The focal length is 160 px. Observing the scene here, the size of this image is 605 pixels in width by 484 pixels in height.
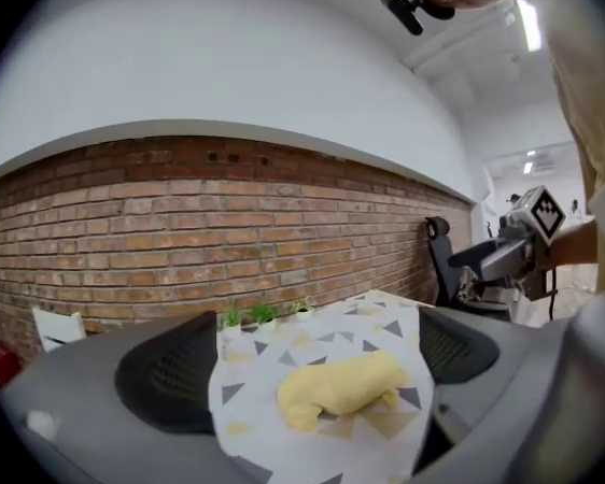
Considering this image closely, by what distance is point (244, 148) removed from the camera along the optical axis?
0.548m

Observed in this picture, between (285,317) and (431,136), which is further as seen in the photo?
(431,136)

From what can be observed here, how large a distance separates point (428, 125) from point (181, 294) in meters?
1.944

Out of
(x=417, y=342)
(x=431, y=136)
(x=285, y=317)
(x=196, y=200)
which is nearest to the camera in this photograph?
(x=417, y=342)

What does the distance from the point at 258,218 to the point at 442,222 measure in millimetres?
1226

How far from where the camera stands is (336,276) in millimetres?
711

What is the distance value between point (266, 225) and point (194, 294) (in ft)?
1.146

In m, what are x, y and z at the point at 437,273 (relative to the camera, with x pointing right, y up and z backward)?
(0.824, -0.207, -0.796)

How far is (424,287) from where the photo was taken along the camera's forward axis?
1051mm

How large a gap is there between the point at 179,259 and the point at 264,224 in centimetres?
31.7

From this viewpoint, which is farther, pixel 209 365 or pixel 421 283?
pixel 421 283

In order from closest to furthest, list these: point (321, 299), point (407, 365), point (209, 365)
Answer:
point (209, 365), point (407, 365), point (321, 299)

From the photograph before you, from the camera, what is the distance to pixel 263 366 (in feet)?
1.163

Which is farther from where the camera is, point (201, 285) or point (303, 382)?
point (201, 285)

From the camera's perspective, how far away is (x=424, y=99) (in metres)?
0.972

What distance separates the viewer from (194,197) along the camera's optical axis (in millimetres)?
488

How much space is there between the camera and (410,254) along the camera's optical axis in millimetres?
954

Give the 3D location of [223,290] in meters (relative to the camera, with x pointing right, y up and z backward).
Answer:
(-0.276, -0.171, -0.530)

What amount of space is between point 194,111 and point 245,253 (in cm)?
48.4

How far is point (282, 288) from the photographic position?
61.4cm

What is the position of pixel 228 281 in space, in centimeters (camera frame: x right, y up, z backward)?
(-25.7, -13.7, -53.7)

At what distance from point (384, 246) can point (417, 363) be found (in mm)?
655

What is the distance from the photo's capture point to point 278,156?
23.65 inches
